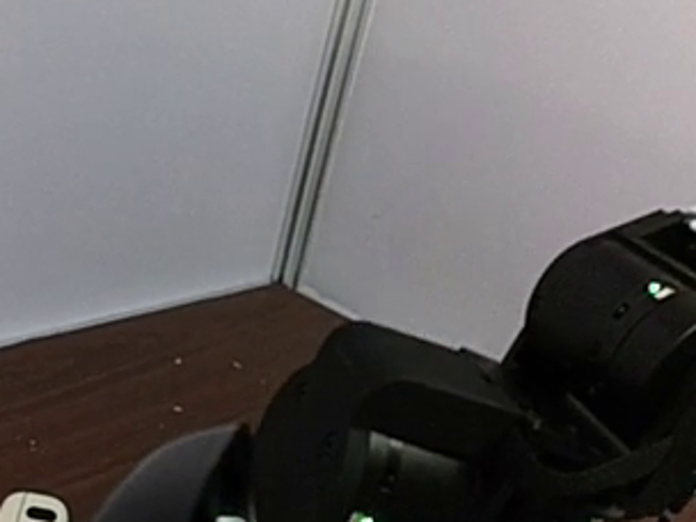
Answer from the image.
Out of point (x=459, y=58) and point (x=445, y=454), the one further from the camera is point (x=459, y=58).
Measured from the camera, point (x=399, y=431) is 20.3 cm away.
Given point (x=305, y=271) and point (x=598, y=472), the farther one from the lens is point (x=305, y=271).
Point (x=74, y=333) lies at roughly 71.6 cm from the camera.
